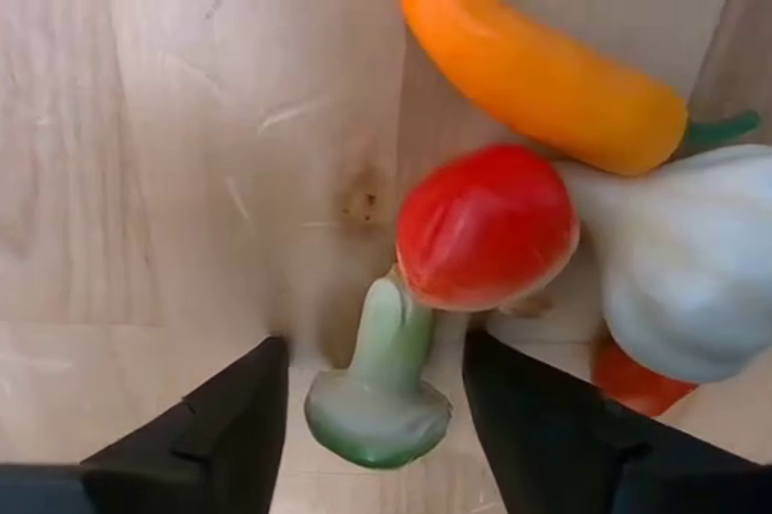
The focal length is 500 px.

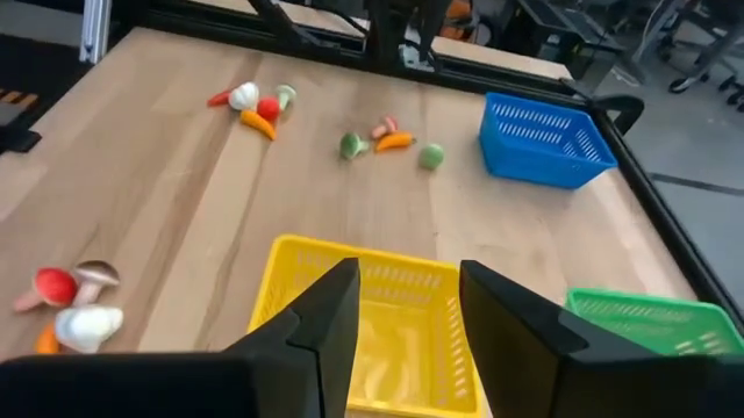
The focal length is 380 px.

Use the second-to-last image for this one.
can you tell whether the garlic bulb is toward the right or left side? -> right
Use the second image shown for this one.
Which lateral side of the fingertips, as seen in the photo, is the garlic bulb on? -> left
